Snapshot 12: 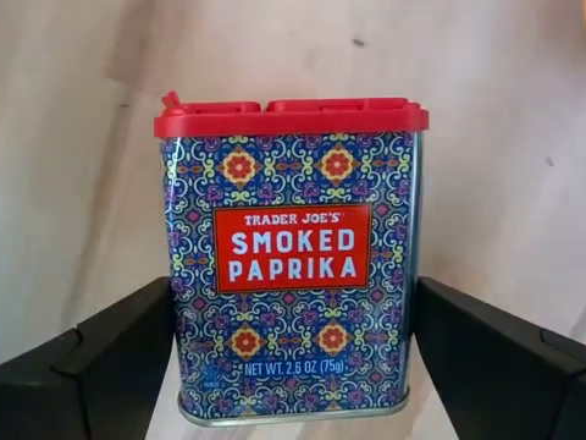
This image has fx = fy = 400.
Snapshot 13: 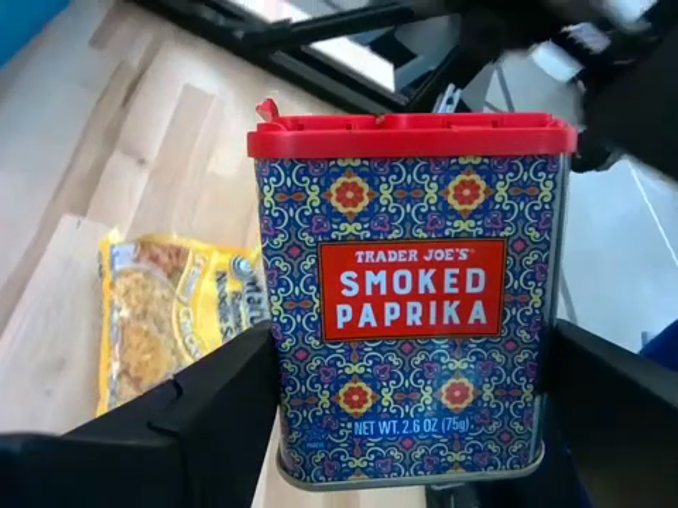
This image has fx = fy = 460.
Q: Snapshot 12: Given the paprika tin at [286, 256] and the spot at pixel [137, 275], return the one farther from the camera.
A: the spot at pixel [137, 275]
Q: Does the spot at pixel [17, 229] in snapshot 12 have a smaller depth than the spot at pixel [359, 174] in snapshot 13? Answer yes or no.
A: no
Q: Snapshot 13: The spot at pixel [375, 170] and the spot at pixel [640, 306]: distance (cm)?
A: approximately 348.2 cm
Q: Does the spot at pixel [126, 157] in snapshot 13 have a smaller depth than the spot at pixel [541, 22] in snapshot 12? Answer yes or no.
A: no
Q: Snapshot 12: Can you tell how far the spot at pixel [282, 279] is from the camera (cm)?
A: approximately 9.0 cm
